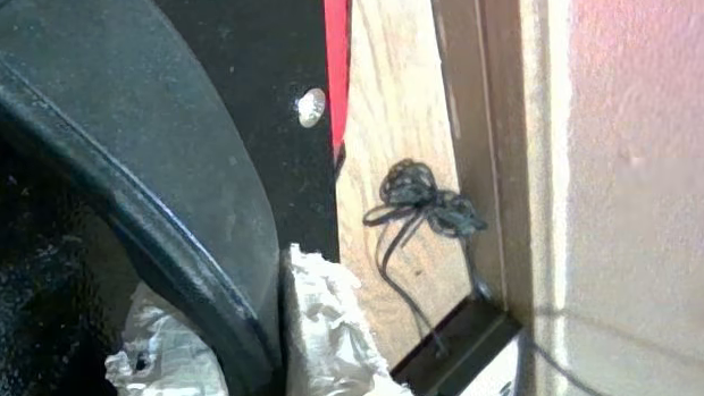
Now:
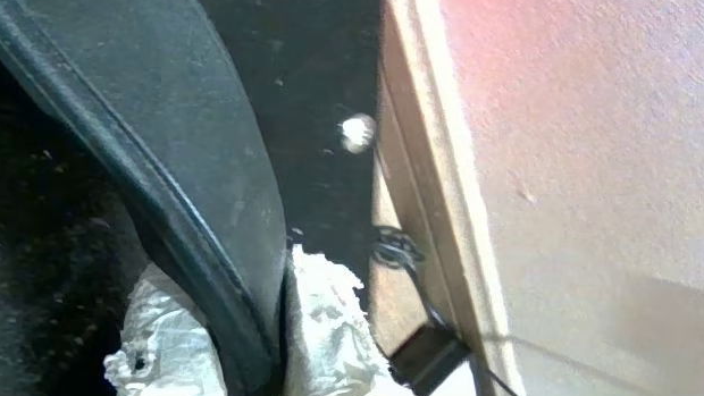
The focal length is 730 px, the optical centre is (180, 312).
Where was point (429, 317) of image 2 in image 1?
[474, 290]
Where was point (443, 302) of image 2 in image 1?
[494, 273]
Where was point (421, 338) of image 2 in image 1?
[465, 312]
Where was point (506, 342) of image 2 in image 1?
[561, 315]
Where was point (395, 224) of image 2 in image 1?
[456, 188]
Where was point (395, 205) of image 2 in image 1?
[458, 168]
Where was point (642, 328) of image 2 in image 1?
out of view
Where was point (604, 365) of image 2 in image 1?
[681, 344]
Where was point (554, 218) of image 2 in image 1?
[662, 184]
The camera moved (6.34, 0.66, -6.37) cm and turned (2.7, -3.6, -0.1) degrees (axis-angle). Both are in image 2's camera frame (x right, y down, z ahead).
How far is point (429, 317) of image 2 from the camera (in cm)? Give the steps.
In image 1: (474, 290)
Lens distortion: small
Without the rotation = (474, 290) rotated by (-2.7, 3.6, 0.1) degrees = (529, 325)
Disparity in x = 529 − 429 = 100 px
Pixels from centre = 529 − 180 = 349 px
Depth = (focal length × move right − pixels from centre × move ahead) ÷ disparity = (730 × 6.34 − 349 × (-6.37)) ÷ 100 = (4628.2 − (-2223.13)) ÷ 100 = 6851.33 ÷ 100 = 68.5 cm
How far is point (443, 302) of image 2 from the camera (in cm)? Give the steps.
In image 1: (494, 273)
Lens distortion: small
Without the rotation = (494, 273) rotated by (-2.7, 3.6, 0.1) degrees = (549, 307)
Disparity in x = 549 − 443 = 106 px
Pixels from centre = 549 − 180 = 369 px
Depth = (focal length × move right − pixels from centre × move ahead) ÷ disparity = (730 × 6.34 − 369 × (-6.37)) ÷ 106 = (4628.2 − (-2350.53)) ÷ 106 = 6978.73 ÷ 106 = 65.8 cm
